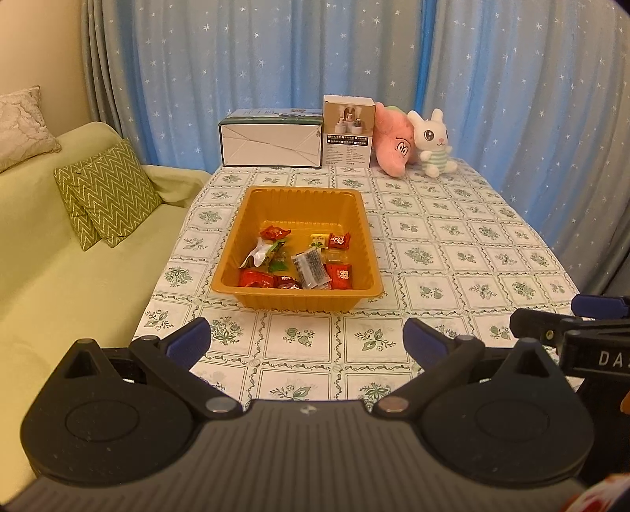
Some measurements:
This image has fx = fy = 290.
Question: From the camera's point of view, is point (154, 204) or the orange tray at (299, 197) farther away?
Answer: Point (154, 204)

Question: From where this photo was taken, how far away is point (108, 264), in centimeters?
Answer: 94.4 cm

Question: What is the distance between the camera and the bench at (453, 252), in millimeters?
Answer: 515 mm

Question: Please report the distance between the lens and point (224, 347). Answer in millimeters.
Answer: 356 mm

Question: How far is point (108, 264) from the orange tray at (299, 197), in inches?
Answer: 33.7 in

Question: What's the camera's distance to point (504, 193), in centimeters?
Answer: 98.1 cm

